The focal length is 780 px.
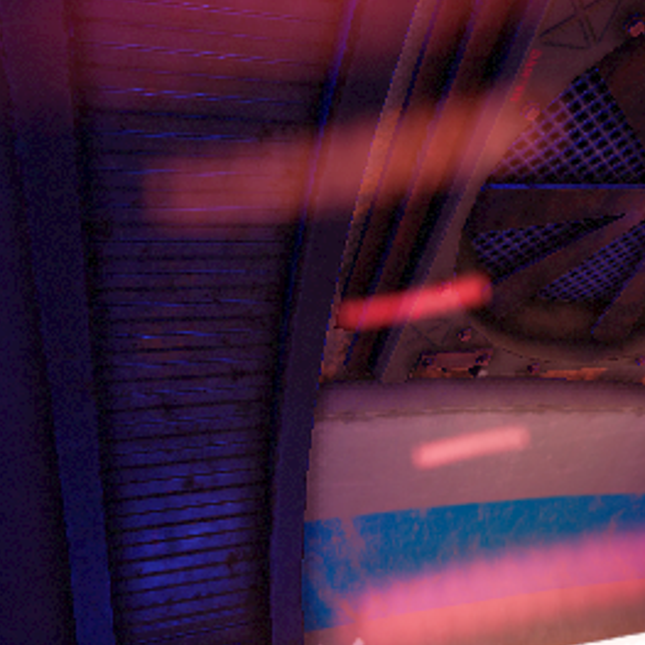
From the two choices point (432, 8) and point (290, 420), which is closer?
point (432, 8)

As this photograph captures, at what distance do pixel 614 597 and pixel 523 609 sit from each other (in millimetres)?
1953

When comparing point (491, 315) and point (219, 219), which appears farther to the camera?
point (491, 315)

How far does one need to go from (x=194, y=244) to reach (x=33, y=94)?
1947 mm

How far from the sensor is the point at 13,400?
27.5ft

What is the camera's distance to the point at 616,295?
851 centimetres

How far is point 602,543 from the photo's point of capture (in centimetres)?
1203

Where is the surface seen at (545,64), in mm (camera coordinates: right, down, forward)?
(1591, -1785, 5468)

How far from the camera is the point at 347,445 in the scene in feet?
31.2

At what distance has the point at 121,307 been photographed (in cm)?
751

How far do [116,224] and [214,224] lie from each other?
0.78m

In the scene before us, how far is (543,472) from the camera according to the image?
1091 centimetres

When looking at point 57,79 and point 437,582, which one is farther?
point 437,582

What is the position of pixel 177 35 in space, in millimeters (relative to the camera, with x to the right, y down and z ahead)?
(-911, -1899, 5684)

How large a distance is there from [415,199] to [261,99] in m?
1.50

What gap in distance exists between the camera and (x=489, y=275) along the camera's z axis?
27.8 feet

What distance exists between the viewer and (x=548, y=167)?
7222 mm

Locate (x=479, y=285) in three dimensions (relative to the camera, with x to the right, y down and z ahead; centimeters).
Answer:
(174, -38, 837)

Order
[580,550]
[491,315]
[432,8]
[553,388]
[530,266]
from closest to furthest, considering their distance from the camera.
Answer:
[432,8] < [530,266] < [491,315] < [553,388] < [580,550]

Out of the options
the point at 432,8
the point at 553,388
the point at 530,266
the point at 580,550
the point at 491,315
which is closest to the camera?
the point at 432,8

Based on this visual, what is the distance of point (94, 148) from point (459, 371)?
5454 millimetres

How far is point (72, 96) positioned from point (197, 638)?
6.56 meters

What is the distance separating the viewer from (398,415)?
9.51 metres
